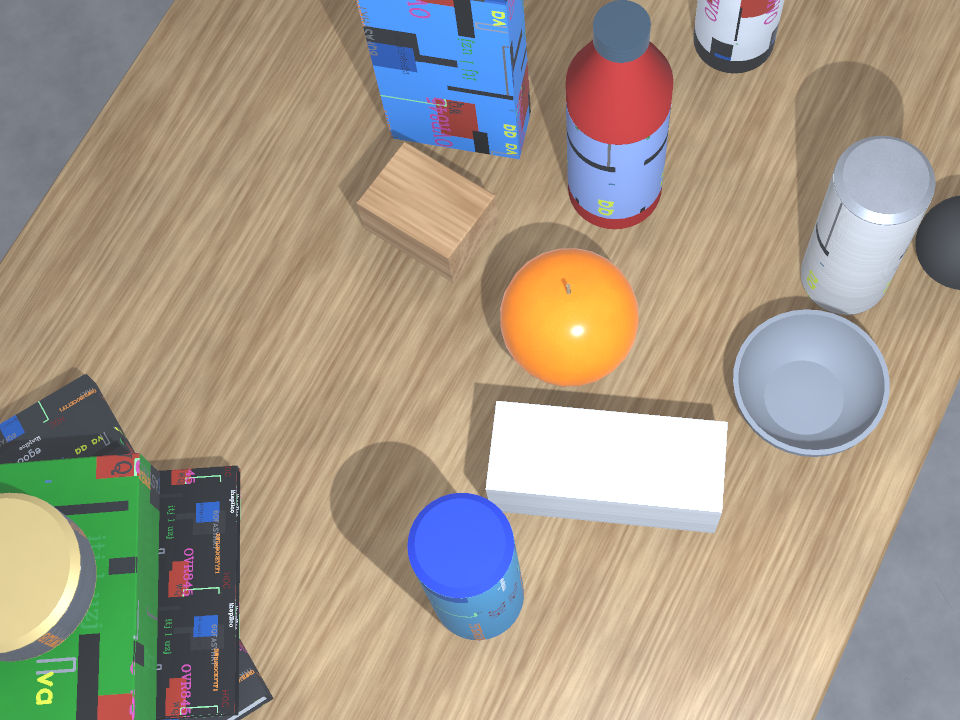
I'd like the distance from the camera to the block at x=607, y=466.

roughly 32 inches

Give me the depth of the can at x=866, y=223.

roughly 30 inches

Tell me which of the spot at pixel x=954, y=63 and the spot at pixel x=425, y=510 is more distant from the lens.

the spot at pixel x=954, y=63

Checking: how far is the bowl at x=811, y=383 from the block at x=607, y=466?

roughly 6 inches

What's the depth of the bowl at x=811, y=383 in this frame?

roughly 34 inches

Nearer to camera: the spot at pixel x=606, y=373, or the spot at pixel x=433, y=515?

the spot at pixel x=433, y=515

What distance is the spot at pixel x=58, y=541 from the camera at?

roughly 29 inches

